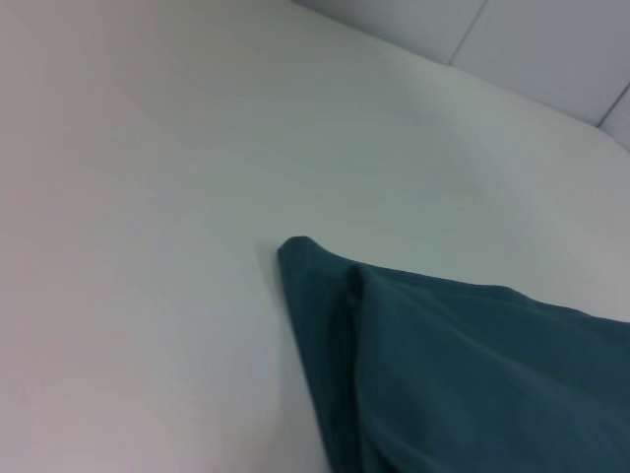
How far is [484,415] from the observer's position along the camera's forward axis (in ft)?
1.030

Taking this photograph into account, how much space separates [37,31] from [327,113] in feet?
0.849

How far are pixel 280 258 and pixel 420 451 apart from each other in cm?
13.1

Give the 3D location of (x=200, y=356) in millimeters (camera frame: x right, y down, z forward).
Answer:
(-48, 51, 266)

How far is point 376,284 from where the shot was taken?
1.199 feet

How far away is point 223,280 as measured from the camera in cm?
31.5

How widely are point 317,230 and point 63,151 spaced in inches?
6.36

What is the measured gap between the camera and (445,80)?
3.024ft

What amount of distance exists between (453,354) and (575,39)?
0.901 meters

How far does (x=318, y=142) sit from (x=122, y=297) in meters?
0.284

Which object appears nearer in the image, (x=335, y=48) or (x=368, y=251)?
(x=368, y=251)

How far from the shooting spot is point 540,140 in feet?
2.904

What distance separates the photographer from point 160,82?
0.474 m

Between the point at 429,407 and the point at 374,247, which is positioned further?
the point at 374,247

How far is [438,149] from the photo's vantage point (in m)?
0.649

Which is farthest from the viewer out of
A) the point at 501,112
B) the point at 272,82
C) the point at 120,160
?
the point at 501,112

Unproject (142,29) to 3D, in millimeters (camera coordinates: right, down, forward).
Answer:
(-149, -190, 543)

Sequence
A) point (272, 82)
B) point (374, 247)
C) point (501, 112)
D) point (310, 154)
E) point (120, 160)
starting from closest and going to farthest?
point (120, 160)
point (374, 247)
point (310, 154)
point (272, 82)
point (501, 112)

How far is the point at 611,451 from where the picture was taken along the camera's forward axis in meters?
0.339

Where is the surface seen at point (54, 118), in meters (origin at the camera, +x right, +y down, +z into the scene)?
(-0.154, -0.074, 0.367)

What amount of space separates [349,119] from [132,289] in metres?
0.371

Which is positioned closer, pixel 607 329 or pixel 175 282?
pixel 175 282

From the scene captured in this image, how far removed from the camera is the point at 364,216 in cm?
44.5
